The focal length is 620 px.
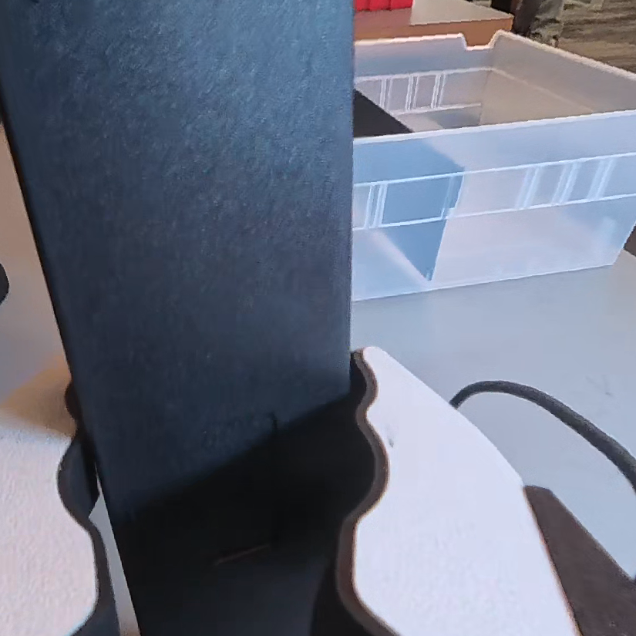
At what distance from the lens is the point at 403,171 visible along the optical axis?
34.8 cm

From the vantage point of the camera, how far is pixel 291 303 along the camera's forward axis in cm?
9.8

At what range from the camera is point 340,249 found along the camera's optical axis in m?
0.100

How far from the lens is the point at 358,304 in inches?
15.54

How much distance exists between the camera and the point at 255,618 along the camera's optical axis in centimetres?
11.8

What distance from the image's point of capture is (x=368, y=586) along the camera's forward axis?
0.241 feet

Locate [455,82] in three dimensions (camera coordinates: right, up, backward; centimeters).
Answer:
(10.3, 18.3, -55.5)

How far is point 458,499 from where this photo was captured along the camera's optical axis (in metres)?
0.090

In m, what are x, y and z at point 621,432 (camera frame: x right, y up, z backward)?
(0.138, -0.057, -0.310)

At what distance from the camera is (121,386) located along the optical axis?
0.091 m

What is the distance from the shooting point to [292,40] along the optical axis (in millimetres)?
84

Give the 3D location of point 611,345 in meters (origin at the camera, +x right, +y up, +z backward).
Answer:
(0.157, -0.020, -0.372)
